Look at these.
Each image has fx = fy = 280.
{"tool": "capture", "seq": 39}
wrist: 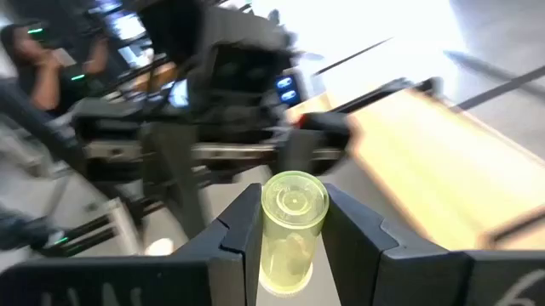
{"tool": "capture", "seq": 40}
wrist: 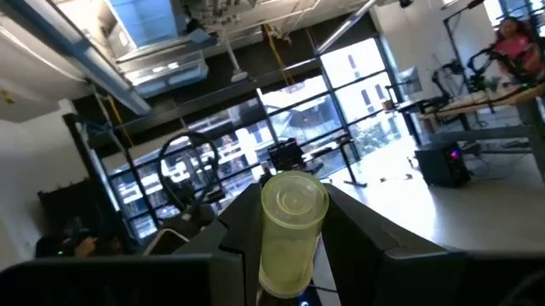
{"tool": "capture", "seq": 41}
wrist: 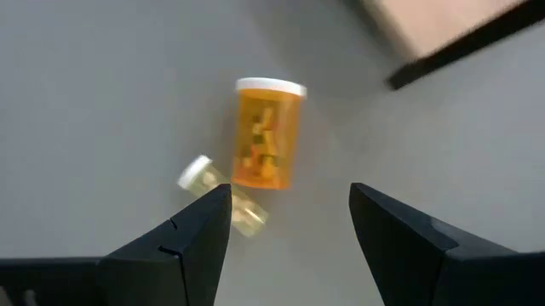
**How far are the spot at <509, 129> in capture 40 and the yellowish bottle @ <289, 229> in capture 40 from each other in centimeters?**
371.3

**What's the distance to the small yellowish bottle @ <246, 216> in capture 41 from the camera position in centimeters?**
20.0

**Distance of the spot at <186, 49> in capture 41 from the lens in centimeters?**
21.0

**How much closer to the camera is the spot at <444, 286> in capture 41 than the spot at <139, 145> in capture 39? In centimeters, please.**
10.6

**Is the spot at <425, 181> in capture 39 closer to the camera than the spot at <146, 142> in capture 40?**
Yes

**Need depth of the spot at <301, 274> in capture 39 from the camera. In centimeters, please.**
10.6

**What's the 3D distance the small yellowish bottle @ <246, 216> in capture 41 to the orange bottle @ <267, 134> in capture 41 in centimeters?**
6.2

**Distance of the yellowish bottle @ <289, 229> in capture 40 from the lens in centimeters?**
8.4

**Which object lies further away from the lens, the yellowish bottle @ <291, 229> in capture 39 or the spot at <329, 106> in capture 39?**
spot at <329, 106> in capture 39

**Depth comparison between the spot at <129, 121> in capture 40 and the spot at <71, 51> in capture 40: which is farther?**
spot at <129, 121> in capture 40

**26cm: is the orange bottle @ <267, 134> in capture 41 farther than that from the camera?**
No

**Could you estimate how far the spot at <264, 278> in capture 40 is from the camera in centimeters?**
10.7

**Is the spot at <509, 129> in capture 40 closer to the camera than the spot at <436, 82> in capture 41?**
No

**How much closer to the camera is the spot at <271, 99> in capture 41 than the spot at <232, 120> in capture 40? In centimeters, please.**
439.2

